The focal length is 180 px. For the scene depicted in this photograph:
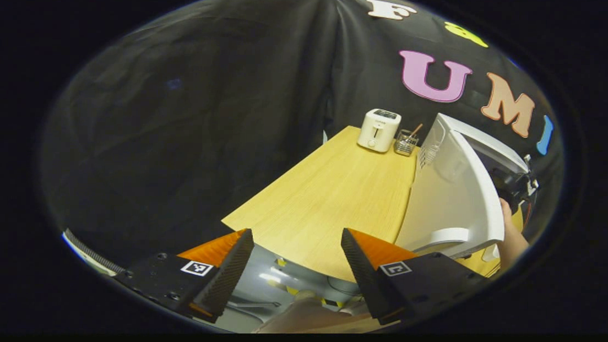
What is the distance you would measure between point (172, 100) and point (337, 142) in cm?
54.6

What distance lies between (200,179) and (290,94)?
0.41 metres

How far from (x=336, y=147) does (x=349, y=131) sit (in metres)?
0.20

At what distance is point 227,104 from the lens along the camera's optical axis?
1.264ft

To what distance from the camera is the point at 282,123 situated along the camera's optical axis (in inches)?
22.52

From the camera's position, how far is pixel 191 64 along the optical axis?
25.3cm

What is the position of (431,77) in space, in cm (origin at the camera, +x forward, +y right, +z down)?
(47.3, 52.3, -42.3)

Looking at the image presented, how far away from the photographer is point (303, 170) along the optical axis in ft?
1.56

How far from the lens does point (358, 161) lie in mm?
541

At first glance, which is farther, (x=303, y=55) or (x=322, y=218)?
(x=303, y=55)

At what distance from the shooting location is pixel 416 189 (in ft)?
1.32

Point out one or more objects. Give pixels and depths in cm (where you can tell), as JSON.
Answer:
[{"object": "open door", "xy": [456, 198]}, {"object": "worktop", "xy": [332, 198], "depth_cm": 40.0}, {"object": "toaster", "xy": [379, 129], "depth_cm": 53.2}, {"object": "small wire basket", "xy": [405, 143]}]

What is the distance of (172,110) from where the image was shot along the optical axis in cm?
27.6

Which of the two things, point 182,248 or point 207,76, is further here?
point 182,248

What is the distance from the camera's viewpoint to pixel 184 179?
0.37m

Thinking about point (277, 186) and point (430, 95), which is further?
point (430, 95)

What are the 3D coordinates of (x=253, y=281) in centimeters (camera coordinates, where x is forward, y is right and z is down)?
(63.6, -22.7, 57.8)

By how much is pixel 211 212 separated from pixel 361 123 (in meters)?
0.75
